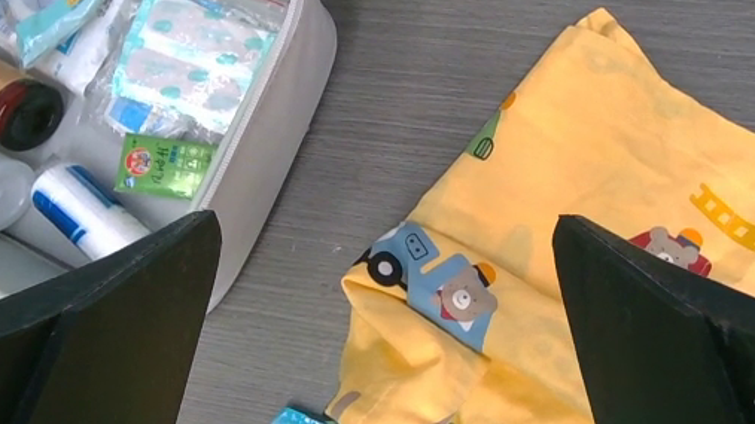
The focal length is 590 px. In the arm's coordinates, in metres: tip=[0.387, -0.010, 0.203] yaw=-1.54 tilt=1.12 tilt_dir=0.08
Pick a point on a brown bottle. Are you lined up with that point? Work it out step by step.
Brown bottle: at (5, 104)
Where the gripper would land, going straight down: (418, 266)
Gap right in the picture: about -0.231 m
Gap up in the picture: about 0.089 m
Picture right, in the arm's axes = (cos(yaw), sin(yaw)) = (cos(-1.54), sin(-1.54)) = (0.031, -1.000)
Picture up, in the arm's axes = (-sin(yaw), cos(yaw)) = (1.000, 0.031)
Move = gap right * picture right + gap up * picture up = -0.231 * (0.031, -1.000) + 0.089 * (1.000, 0.031) = (0.082, 0.234) m
Target = tip + move = (0.387, -0.010) + (0.082, 0.234) = (0.469, 0.224) m
Distance to move = sqrt(0.082^2 + 0.234^2) = 0.248 m
Lined up (within 0.02 m)? 0.248 >= 0.02, so no
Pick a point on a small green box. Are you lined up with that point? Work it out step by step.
Small green box: at (157, 165)
Where the gripper would land, going straight down: (418, 266)
Gap right in the picture: about -0.146 m
Gap up in the picture: about 0.057 m
Picture right, in the arm's axes = (cos(yaw), sin(yaw)) = (cos(-1.54), sin(-1.54)) = (0.031, -1.000)
Picture up, in the arm's axes = (-sin(yaw), cos(yaw)) = (1.000, 0.031)
Move = gap right * picture right + gap up * picture up = -0.146 * (0.031, -1.000) + 0.057 * (1.000, 0.031) = (0.052, 0.148) m
Target = tip + move = (0.387, -0.010) + (0.052, 0.148) = (0.439, 0.138) m
Distance to move = sqrt(0.052^2 + 0.148^2) = 0.157 m
Lined up (within 0.02 m)? 0.157 >= 0.02, so no
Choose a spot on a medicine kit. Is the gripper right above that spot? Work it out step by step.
Medicine kit: at (130, 42)
Where the gripper would land, going straight down: (418, 266)
Gap right in the picture: about -0.172 m
Gap up in the picture: about 0.133 m
Picture right, in the arm's axes = (cos(yaw), sin(yaw)) = (cos(-1.54), sin(-1.54)) = (0.031, -1.000)
Picture up, in the arm's axes = (-sin(yaw), cos(yaw)) = (1.000, 0.031)
Move = gap right * picture right + gap up * picture up = -0.172 * (0.031, -1.000) + 0.133 * (1.000, 0.031) = (0.128, 0.176) m
Target = tip + move = (0.387, -0.010) + (0.128, 0.176) = (0.515, 0.166) m
Distance to move = sqrt(0.128^2 + 0.176^2) = 0.218 m
Lined up (within 0.02 m)? 0.218 >= 0.02, so no
